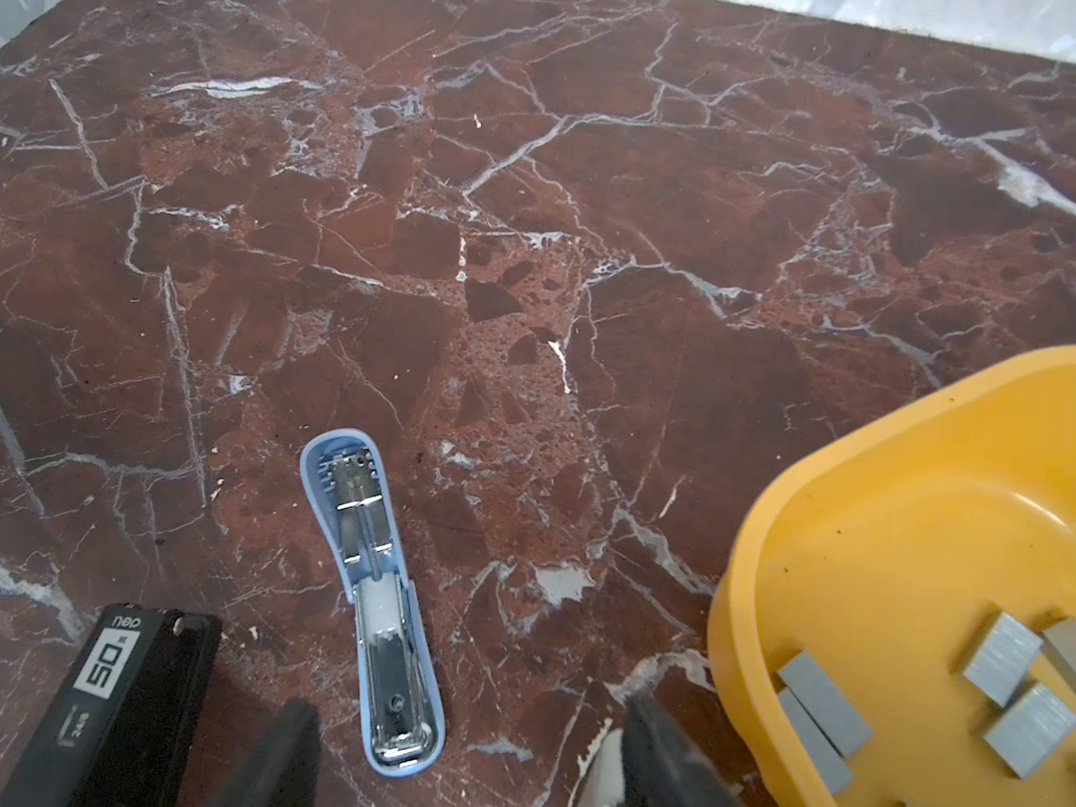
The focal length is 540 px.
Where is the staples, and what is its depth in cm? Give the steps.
Pixel: (1036, 729)
Edges: (1002, 758), (1060, 700)
Size in pixels = sqrt((1060 - 1002)**2 + (758 - 700)**2) = 82 px
True size ~ 2.6 cm
Distance = focal length * true size / size in pixels = 540 * 2.6 / 82 = 17.1 cm
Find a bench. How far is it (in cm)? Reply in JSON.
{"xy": [546, 222], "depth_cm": 28.6}
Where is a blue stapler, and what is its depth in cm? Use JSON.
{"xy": [373, 596], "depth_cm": 19.6}
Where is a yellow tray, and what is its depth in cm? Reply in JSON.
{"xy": [996, 492], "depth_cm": 19.7}
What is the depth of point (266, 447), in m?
0.245
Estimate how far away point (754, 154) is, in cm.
29.2
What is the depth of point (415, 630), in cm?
19.6
